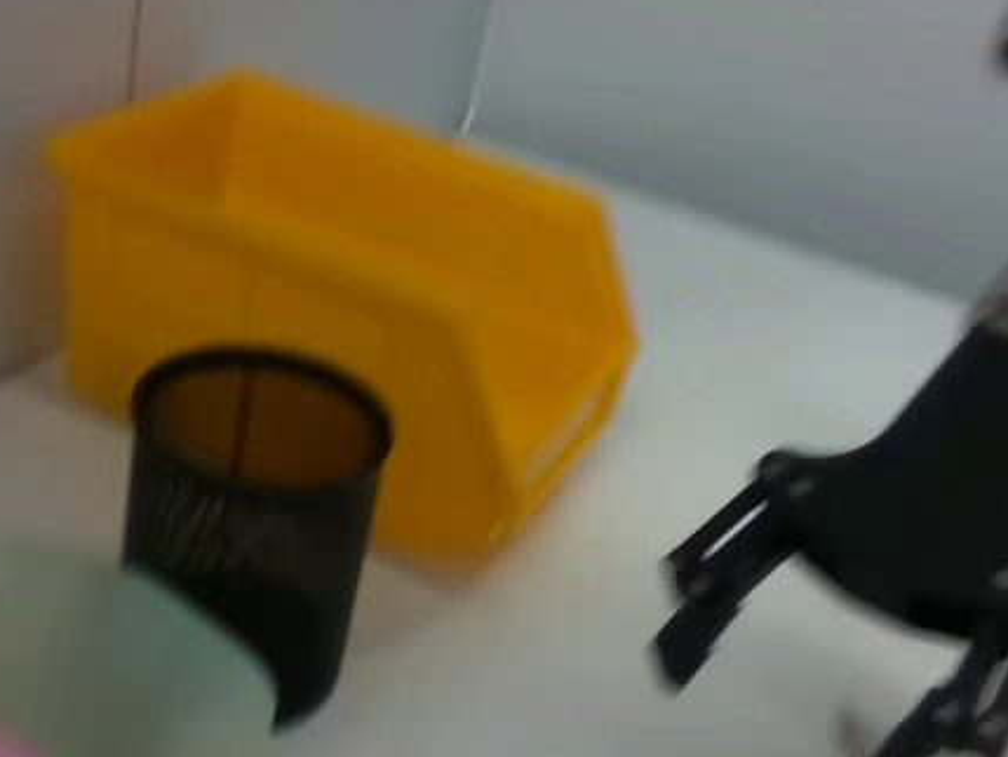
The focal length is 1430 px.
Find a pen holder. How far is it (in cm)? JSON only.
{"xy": [252, 523], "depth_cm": 41.7}
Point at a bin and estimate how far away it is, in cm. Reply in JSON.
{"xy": [351, 285], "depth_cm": 50.8}
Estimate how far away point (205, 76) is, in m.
0.671
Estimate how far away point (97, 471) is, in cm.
57.4
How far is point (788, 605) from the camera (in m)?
0.578
